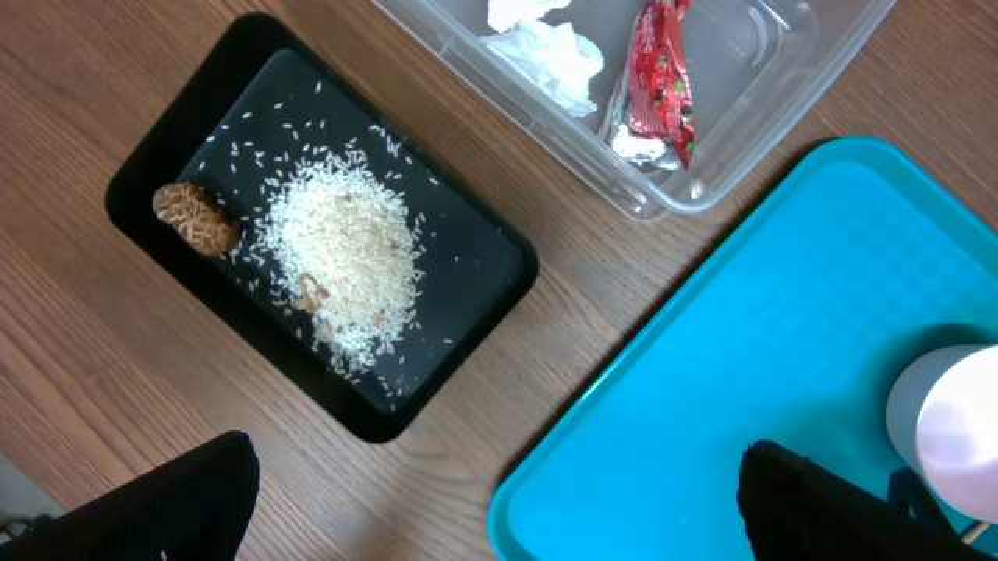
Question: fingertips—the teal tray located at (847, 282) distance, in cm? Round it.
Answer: 38 cm in a straight line.

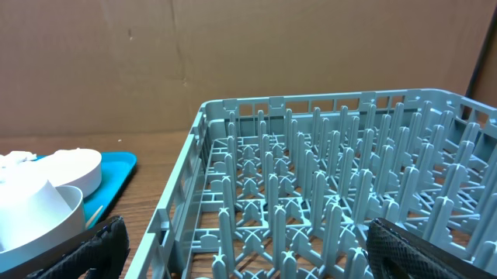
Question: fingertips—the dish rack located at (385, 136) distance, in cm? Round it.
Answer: 42 cm in a straight line.

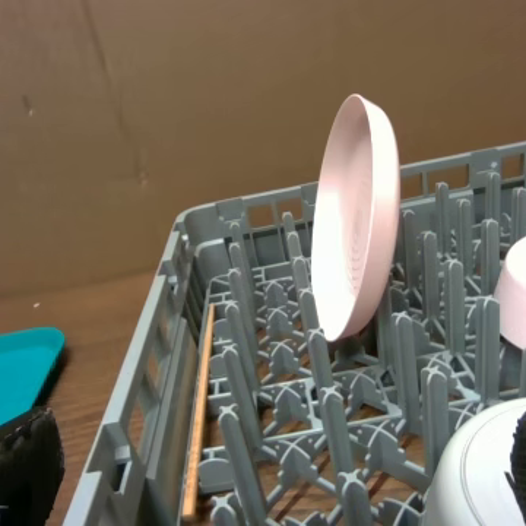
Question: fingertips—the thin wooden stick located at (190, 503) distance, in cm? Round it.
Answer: 21 cm in a straight line.

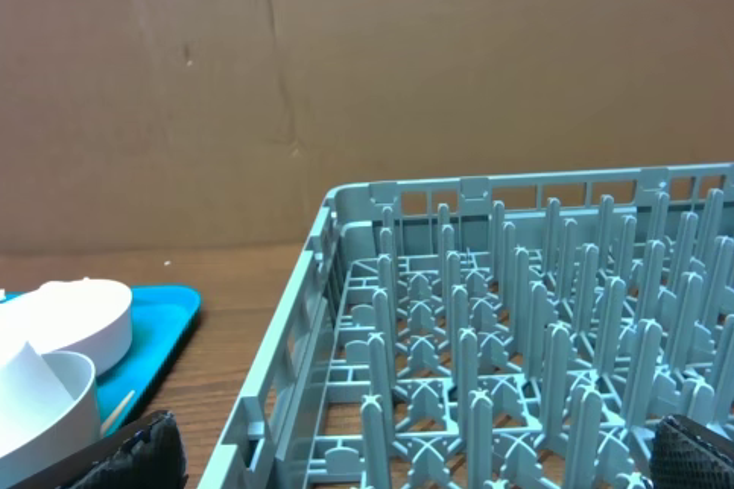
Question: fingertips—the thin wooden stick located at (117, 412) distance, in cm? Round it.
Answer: 34 cm in a straight line.

